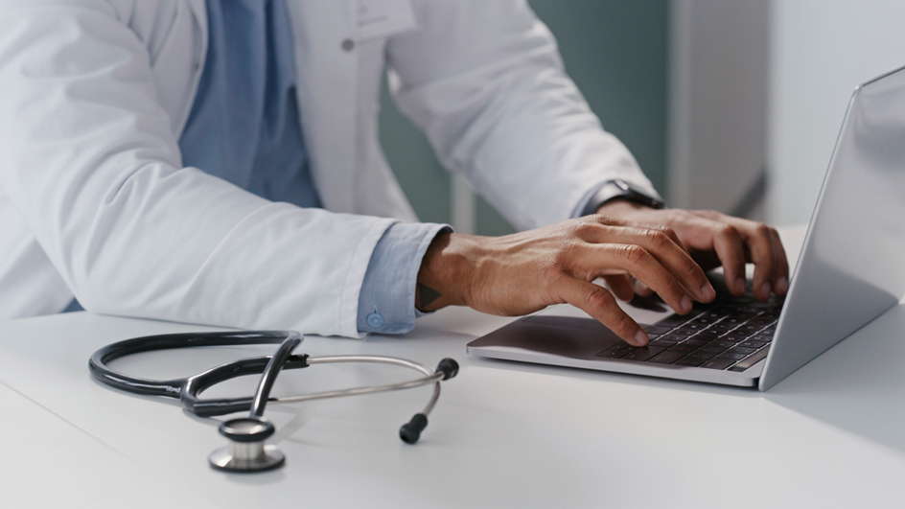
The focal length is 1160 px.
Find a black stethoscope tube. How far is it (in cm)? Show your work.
Location: (199, 379)
Endpoints: (92, 373), (307, 361)
Size in the image = √((307 − 92)² + (373 − 361)²) = 215 px
Real size ≈ 13.3 cm
Distance = focal length × real size ÷ size in the image = 1160 × 13.3 ÷ 215 = 71.8 cm
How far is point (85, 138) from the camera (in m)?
0.943
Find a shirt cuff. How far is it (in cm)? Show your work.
Location: (395, 278)
Endpoints: (374, 332), (415, 223)
Size in the image = √((415 − 374)² + (332 − 223)²) = 116 px
Real size ≈ 8.5 cm
Distance = focal length × real size ÷ size in the image = 1160 × 8.5 ÷ 116 = 85.0 cm
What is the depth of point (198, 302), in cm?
88.4
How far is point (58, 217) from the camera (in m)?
0.923
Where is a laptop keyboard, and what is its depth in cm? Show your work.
Location: (708, 336)
Endpoints: (597, 356), (776, 323)
Size in the image = √((776 − 597)² + (356 − 323)²) = 182 px
Real size ≈ 12.7 cm
Distance = focal length × real size ÷ size in the image = 1160 × 12.7 ÷ 182 = 80.9 cm
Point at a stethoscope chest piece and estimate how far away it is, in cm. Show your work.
Location: (246, 447)
Endpoints: (210, 455), (275, 446)
Size in the image = √((275 − 210)² + (455 − 446)²) = 66 px
Real size ≈ 3.4 cm
Distance = focal length × real size ÷ size in the image = 1160 × 3.4 ÷ 66 = 59.8 cm
